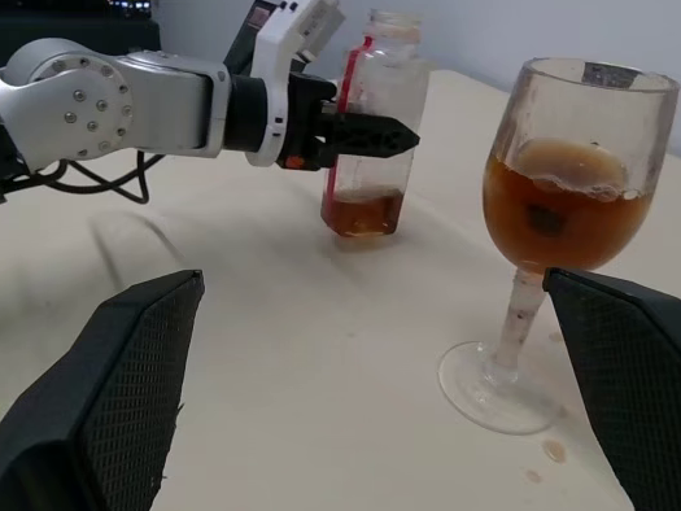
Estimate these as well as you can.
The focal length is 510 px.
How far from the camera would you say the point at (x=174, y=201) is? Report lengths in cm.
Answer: About 40.8 cm.
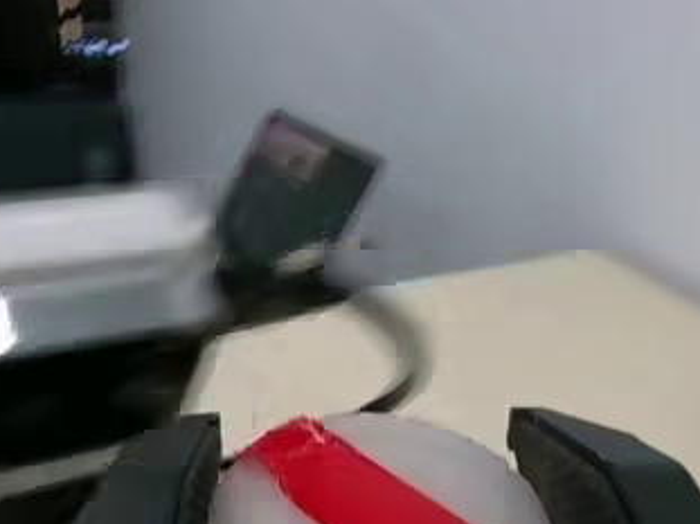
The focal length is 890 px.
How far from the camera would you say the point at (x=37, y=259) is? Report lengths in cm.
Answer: About 12.6 cm.
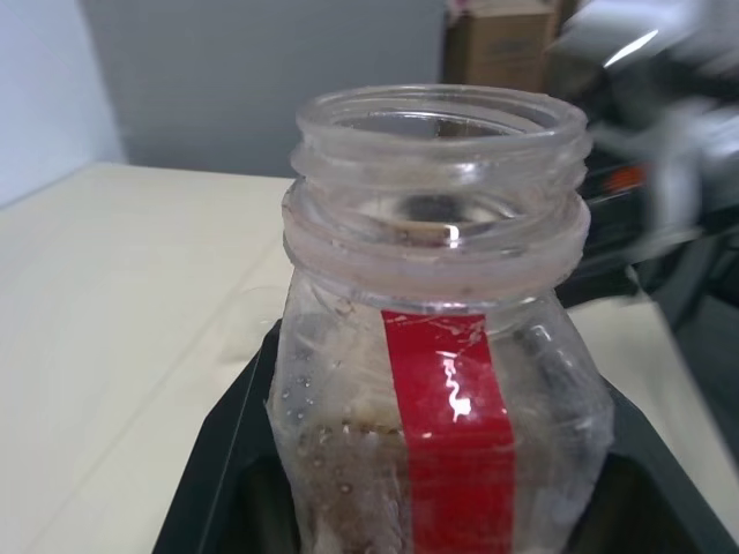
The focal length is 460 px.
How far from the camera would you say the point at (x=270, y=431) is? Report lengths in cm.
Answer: About 6.2 cm.
